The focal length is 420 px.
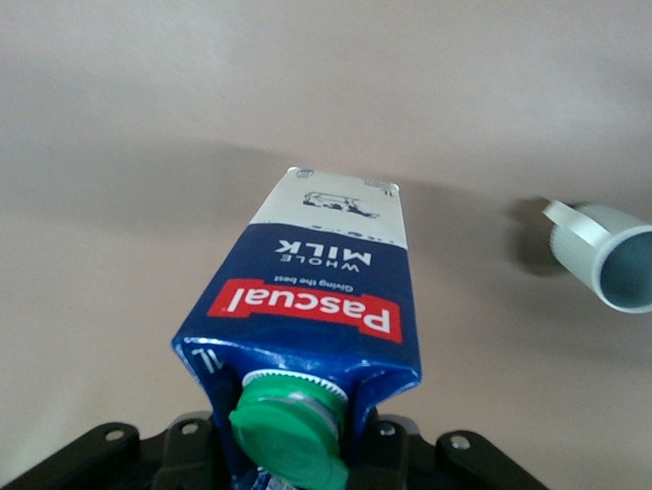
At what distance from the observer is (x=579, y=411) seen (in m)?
0.530

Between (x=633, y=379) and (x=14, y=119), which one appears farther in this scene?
(x=633, y=379)

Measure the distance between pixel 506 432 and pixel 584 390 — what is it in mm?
114

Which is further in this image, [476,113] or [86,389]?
[86,389]

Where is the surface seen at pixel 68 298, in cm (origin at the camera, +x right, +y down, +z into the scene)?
(-32.6, 6.8, 52.6)

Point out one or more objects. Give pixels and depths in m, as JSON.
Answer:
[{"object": "milk", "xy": [322, 301], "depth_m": 0.123}]

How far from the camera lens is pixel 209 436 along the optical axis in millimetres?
113

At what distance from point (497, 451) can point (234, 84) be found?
41.2 centimetres

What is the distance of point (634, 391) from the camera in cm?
51.5

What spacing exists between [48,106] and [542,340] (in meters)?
0.622

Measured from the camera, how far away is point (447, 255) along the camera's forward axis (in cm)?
47.3

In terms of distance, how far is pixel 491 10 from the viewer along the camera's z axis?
0.389 meters

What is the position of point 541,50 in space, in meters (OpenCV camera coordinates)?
(0.207, -0.187, 0.397)

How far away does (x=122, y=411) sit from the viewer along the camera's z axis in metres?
0.582

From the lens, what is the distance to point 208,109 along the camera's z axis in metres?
0.437

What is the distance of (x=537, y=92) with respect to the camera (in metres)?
0.410

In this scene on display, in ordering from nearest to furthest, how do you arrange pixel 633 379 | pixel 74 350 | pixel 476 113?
1. pixel 476 113
2. pixel 633 379
3. pixel 74 350

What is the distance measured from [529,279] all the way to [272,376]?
44.4 cm
